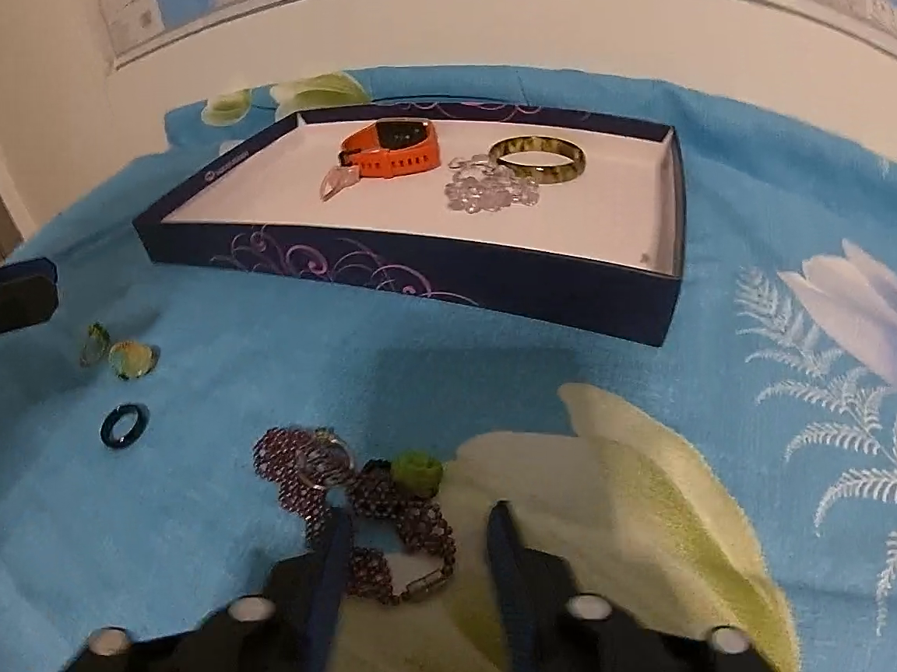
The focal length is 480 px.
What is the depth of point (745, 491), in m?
0.118
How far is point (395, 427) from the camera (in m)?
0.154
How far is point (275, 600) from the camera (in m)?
0.079
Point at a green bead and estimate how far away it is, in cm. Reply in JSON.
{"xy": [419, 472], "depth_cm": 13.4}
